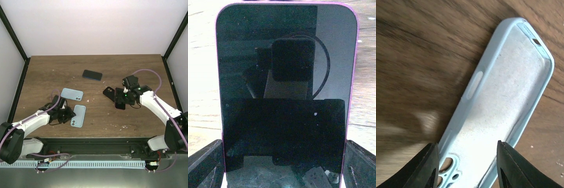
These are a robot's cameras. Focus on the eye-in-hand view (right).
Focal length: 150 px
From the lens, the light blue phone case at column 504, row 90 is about 12.7 cm away.
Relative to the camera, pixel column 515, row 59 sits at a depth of 12.2 cm.
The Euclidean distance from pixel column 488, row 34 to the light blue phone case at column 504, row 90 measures 4.6 cm.
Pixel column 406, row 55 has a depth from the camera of 7.9 cm.
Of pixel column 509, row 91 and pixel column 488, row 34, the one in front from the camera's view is pixel column 488, row 34.
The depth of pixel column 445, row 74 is 9.5 cm.
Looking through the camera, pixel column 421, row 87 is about 8.9 cm away.
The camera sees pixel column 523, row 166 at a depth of 6.2 cm.
